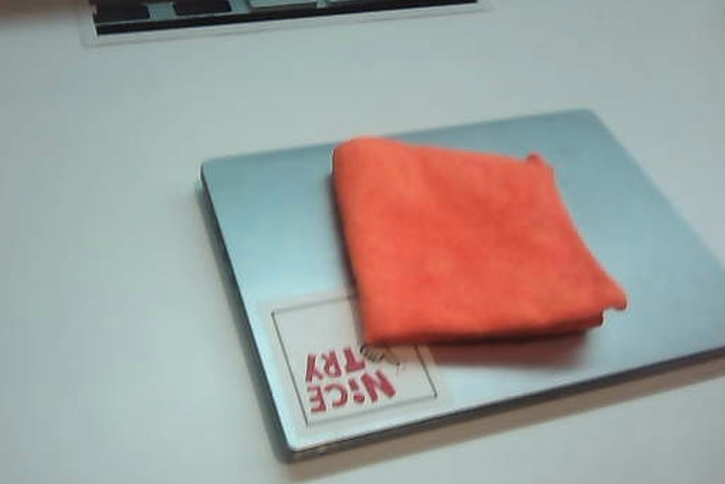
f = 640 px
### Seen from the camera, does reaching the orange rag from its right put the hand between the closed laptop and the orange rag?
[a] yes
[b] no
[a] yes

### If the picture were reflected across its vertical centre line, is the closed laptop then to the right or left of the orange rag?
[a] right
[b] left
[b] left

